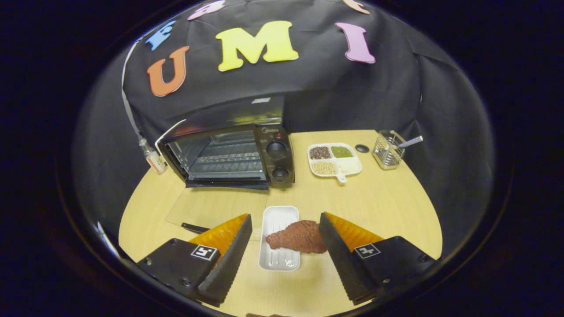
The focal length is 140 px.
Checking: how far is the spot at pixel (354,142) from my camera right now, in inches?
20 in
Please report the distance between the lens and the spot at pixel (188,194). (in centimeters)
36 cm
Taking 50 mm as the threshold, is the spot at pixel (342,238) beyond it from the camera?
yes
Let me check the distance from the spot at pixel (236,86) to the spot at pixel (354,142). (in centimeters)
56 cm
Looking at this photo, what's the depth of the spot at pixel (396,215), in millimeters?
243 mm
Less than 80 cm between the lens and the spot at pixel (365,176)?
yes
